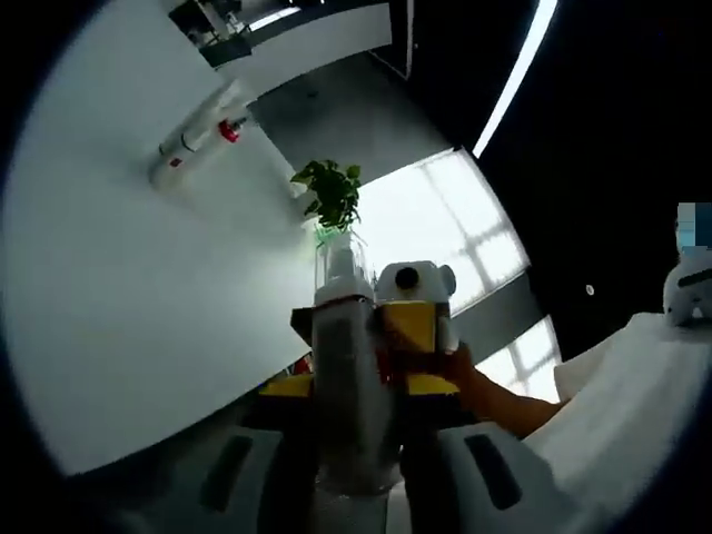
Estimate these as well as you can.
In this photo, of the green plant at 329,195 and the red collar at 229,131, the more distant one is the green plant.
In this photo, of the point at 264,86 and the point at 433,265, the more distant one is the point at 264,86.
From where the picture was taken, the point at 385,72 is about 2.7 metres away.
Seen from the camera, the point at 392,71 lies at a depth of 2.7 metres.
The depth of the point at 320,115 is 2.6 metres.
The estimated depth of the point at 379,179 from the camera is 2.6 metres.
